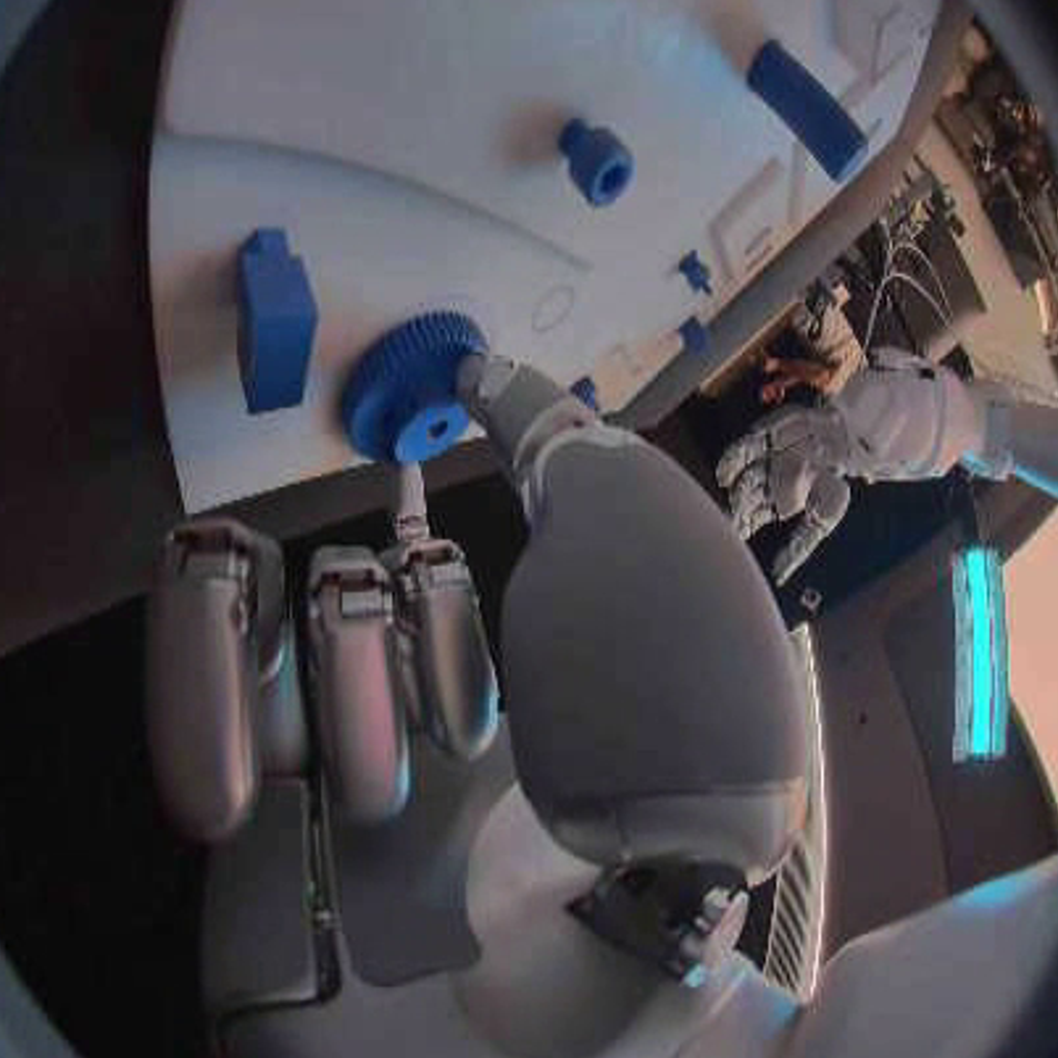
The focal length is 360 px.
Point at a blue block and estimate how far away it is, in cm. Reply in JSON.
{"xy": [277, 317], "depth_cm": 5.2}
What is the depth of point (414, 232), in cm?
8.2
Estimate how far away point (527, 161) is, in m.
0.078
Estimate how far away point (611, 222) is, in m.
0.119
